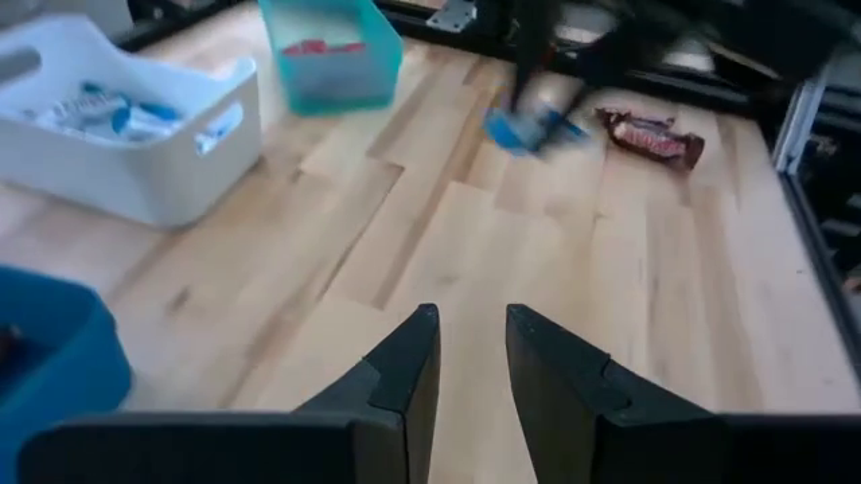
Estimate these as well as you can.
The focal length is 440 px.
(1) If you faced the camera, which of your ears, right or left, would be farther from the white handled bin at (154,182)?
[1] left [2] right
Solution: 1
(2) To centre the dark brown-red candy bar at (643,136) in the photo, should the camera be panned right or left?
[1] left [2] right
Solution: 2
(3) If a pan meant to centre the white handled bin at (154,182) went the right way but far too far, which edge of the view would the white handled bin at (154,182) drift toward, right or left?
[1] left [2] right
Solution: 2
